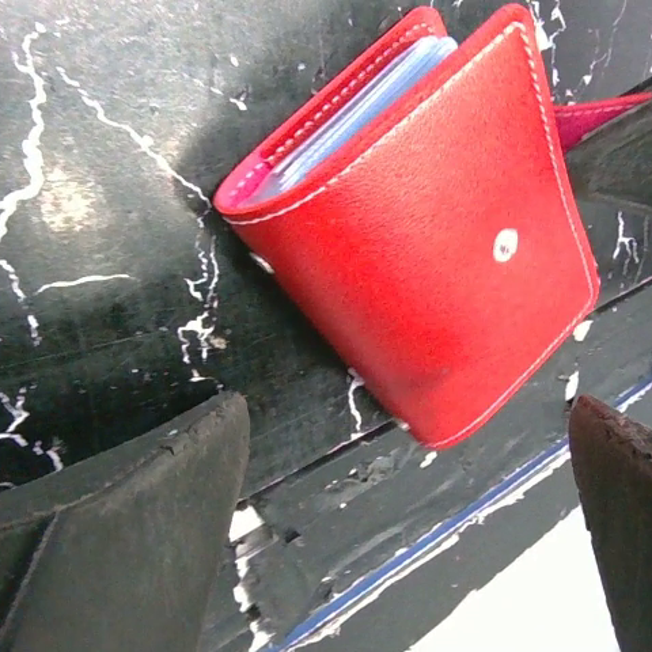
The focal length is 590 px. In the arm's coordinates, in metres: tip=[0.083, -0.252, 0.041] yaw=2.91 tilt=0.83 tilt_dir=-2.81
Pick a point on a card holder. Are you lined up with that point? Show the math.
Card holder: at (423, 245)
Going straight down, the gripper lands at: (379, 385)
Offset right in the picture ≈ 0.005 m
Offset up in the picture ≈ 0.040 m
Picture right, in the arm's axes = (cos(yaw), sin(yaw)) = (cos(2.91), sin(2.91)) = (-0.973, 0.230)
Picture up, in the arm's axes = (-sin(yaw), cos(yaw)) = (-0.230, -0.973)
Move = offset right · picture right + offset up · picture up = 0.005 · (-0.973, 0.230) + 0.040 · (-0.230, -0.973) = (-0.014, -0.038) m
Goal = tip + move = (0.083, -0.252) + (-0.014, -0.038) = (0.069, -0.290) m
Distance to move = √((-0.014)² + (-0.038)²) = 0.040 m
Lined up (within 0.02 m)? 0.040 ≥ 0.02, so no
